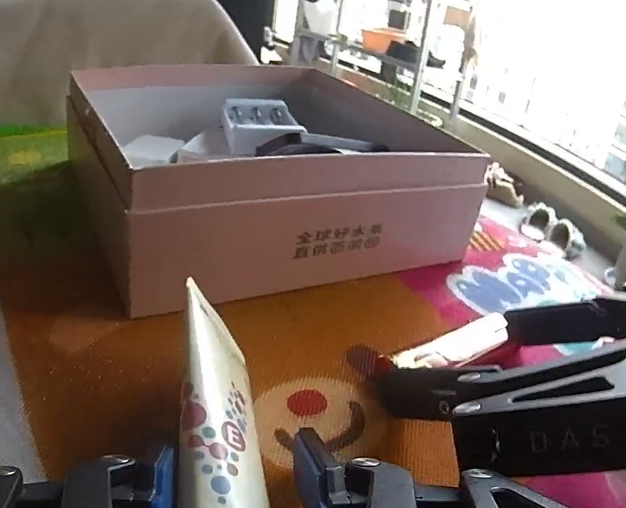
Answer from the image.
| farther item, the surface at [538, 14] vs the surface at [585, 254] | the surface at [538, 14] |
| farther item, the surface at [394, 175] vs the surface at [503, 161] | the surface at [503, 161] |
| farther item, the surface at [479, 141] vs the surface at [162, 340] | the surface at [479, 141] |
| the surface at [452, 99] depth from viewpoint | 2.29 metres |
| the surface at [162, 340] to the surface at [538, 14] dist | 2.48 metres |
